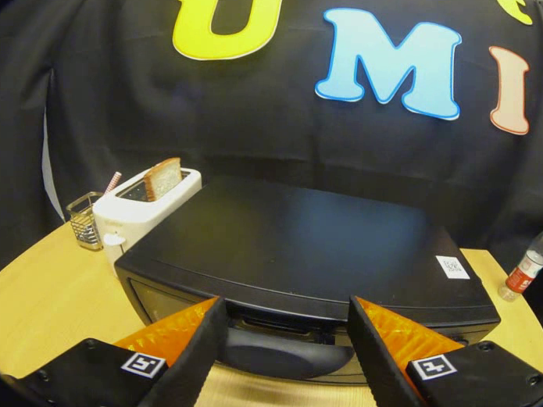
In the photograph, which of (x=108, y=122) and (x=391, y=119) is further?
(x=108, y=122)

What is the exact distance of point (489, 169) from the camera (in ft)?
1.628

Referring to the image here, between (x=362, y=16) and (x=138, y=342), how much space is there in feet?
2.356

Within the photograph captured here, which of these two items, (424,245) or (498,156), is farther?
(498,156)

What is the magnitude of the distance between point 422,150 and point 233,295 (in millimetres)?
575

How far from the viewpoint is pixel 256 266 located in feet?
0.619

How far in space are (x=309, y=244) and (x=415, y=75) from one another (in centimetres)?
54.2

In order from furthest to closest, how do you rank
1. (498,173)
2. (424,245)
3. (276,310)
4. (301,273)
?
(498,173) → (424,245) → (301,273) → (276,310)

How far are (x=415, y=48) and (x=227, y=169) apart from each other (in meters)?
0.587

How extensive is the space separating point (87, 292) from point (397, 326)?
1.495ft

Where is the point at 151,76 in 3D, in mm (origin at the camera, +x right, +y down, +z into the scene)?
(-334, -391, 556)

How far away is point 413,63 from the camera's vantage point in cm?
44.5

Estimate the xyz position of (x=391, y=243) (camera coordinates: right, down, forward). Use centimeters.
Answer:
(11.7, 4.5, 22.8)

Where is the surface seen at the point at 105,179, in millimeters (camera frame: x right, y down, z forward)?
(-540, -89, 705)

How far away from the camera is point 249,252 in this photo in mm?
204

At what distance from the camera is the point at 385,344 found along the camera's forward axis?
0.084m

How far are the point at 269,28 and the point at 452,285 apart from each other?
0.649m

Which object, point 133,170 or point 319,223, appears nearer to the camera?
point 319,223

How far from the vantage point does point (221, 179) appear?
0.350 metres

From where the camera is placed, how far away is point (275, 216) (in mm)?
264

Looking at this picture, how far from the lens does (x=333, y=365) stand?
0.123 meters

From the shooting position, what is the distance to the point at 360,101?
1.696 feet

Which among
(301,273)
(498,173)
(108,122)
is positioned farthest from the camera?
(108,122)
